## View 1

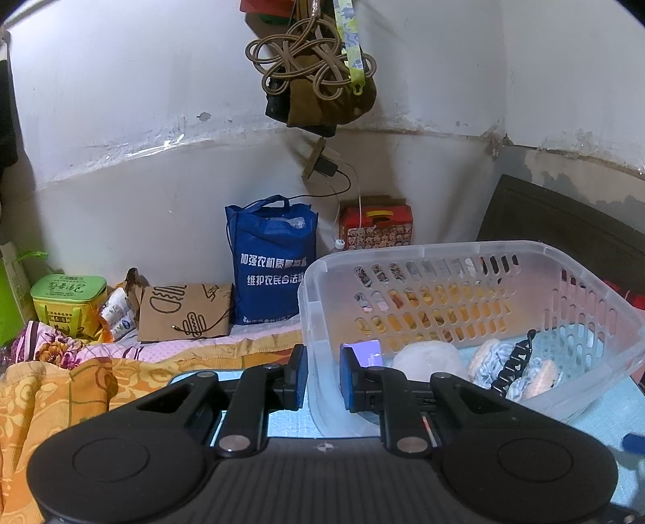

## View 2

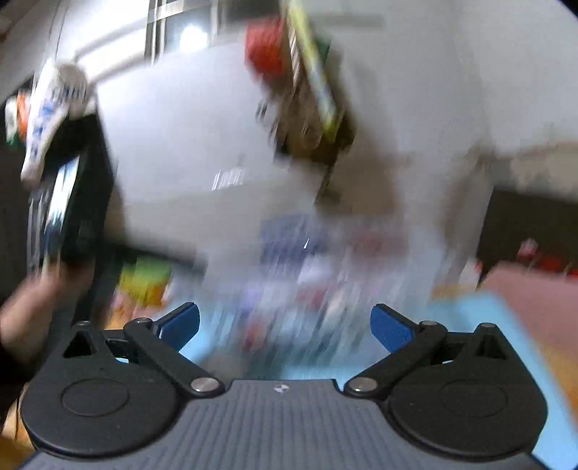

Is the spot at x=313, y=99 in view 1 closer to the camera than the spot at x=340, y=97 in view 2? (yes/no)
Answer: Yes
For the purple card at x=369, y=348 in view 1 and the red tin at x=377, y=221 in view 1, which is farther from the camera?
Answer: The red tin
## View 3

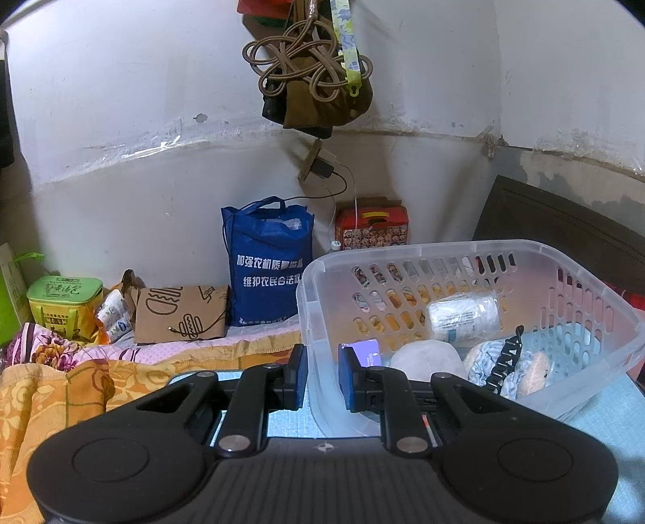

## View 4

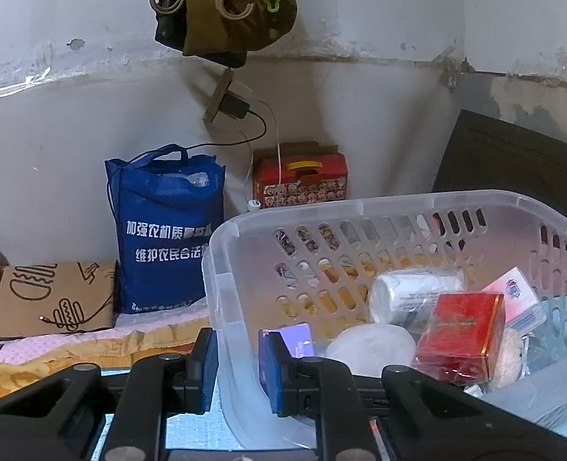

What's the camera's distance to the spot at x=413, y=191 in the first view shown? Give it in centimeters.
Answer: Around 100.9 centimetres
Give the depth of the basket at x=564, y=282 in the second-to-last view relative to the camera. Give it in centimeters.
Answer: Around 23.7 centimetres
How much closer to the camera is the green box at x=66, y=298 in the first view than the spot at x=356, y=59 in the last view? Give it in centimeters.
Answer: 34.8 centimetres
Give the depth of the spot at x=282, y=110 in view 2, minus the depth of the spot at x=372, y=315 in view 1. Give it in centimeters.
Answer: 53.2 centimetres
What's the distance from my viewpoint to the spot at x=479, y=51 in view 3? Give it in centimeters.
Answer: Around 80.4 centimetres
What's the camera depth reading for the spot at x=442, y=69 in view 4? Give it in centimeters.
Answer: Around 112.0 centimetres
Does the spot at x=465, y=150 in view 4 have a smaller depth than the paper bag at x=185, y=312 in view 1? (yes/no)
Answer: No
